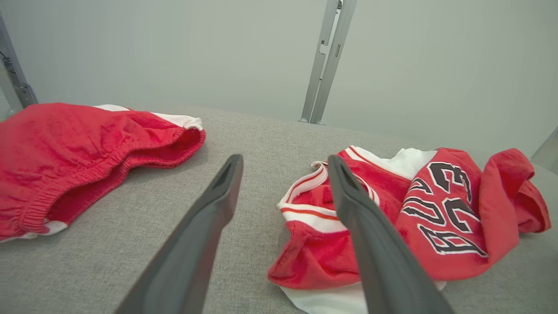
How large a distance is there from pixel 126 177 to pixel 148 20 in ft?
1.91

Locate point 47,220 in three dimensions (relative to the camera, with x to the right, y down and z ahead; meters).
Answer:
(-0.200, 0.061, 0.173)

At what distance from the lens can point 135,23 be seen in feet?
1.99

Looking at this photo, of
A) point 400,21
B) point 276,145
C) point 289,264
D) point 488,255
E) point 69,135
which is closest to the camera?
point 289,264

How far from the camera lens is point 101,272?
160 mm

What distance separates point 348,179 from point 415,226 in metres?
0.12

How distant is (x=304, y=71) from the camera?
2.257 feet

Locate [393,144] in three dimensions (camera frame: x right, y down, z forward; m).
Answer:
(0.232, -0.012, 0.426)

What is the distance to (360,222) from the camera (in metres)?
0.07

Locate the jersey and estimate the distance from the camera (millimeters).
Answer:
[305,257], 149 millimeters

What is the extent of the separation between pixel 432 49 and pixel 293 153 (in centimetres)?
63.6

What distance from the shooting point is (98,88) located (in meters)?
0.71

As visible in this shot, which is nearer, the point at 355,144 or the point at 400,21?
the point at 355,144

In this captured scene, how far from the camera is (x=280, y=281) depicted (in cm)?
15.2

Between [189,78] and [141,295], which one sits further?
[189,78]

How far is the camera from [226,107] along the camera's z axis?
0.75 meters

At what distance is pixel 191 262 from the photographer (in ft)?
0.20

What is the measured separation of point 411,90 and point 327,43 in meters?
0.33
